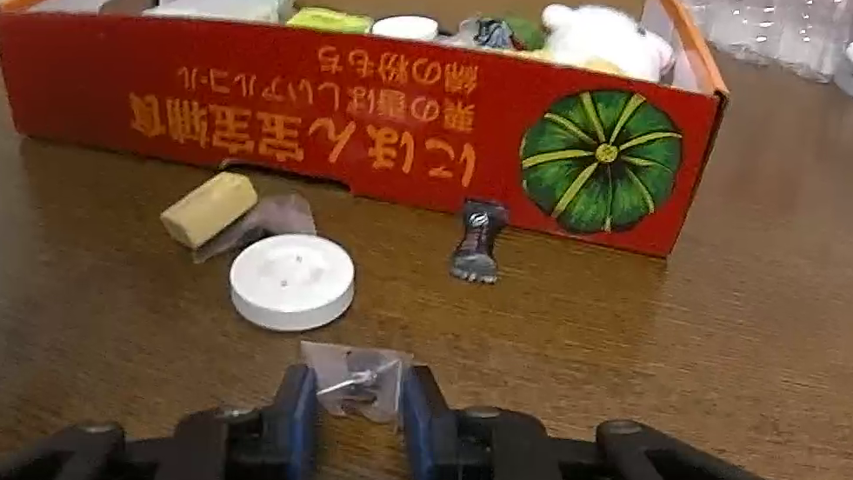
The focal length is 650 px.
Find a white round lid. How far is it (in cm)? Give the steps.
Location: (291, 283)
Opposite edges: (230, 282), (354, 282)
Apparent size = 354 − 230 = 124 px
Physical size ≈ 4.0 cm
Depth = focal length × physical size ÷ apparent size = 650 × 4.0 ÷ 124 = 21.0 cm
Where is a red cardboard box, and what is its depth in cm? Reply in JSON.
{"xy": [600, 157], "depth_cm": 22.1}
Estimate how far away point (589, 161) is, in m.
0.223
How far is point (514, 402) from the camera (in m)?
0.179
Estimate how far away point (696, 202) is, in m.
0.276
